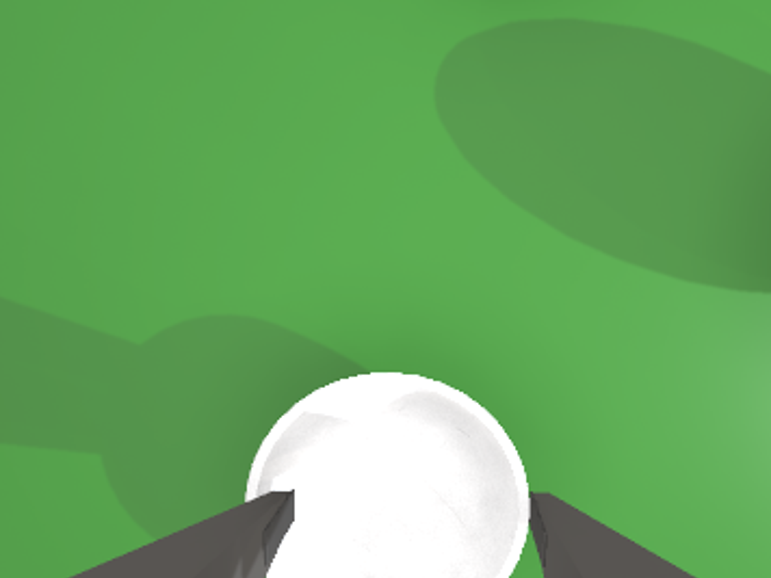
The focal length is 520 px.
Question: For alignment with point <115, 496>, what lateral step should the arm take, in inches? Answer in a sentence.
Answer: Measured left/right from the fingertips, point <115, 496> sits 4.0 in to the left.

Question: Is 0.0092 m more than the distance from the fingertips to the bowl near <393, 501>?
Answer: No.

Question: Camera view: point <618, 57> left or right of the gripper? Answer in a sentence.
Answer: The lateral correction needed for point <618, 57> is to the right.

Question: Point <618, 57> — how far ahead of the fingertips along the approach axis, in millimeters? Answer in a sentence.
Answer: Only counting the approach direction, point <618, 57> is forward of the fingertip plane by 22 mm.

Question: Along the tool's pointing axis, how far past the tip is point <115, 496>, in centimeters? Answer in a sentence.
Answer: Projected onto the approach axis, the distance from the fingertips to point <115, 496> comes to 2.1 cm.

